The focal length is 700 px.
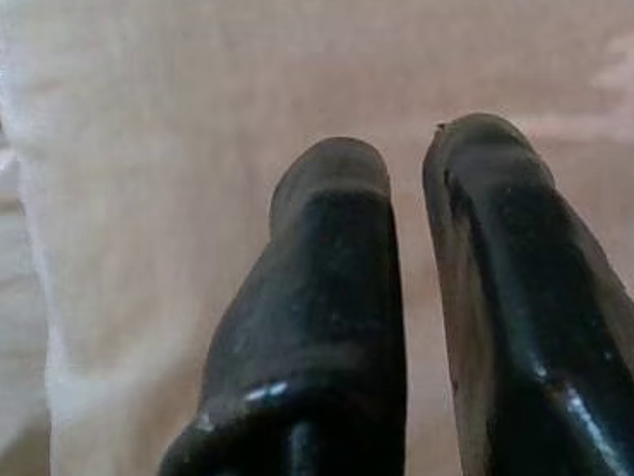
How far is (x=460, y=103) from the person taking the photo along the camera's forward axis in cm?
18.5

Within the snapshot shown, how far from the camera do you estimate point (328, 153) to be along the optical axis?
3.65 inches

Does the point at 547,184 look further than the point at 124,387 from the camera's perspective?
No

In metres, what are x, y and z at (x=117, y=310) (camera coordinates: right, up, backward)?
(-0.054, -0.020, -0.192)

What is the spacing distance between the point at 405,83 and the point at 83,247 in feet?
0.335

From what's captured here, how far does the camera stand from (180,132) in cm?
19.5

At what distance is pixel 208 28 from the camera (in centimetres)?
20.0

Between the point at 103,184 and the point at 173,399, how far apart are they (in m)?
0.065

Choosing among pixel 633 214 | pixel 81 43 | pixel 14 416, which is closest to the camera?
pixel 633 214

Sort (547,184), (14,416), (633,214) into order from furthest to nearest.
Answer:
(14,416) → (633,214) → (547,184)

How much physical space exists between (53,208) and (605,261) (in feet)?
0.586

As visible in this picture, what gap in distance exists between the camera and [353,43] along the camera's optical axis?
0.191m

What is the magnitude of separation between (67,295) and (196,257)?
0.143 ft

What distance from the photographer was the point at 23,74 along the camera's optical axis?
0.224m

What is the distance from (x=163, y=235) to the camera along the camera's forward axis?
0.624 ft

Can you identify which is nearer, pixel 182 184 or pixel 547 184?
pixel 547 184

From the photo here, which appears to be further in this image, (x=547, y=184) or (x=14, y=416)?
(x=14, y=416)

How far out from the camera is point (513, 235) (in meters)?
0.065

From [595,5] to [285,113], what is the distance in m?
0.093

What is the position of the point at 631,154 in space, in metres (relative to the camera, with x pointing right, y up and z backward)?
(0.086, 0.023, -0.180)

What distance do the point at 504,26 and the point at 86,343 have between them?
14.6cm

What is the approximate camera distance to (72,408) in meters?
0.198

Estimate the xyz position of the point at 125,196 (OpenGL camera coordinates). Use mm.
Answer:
(-53, 12, -197)
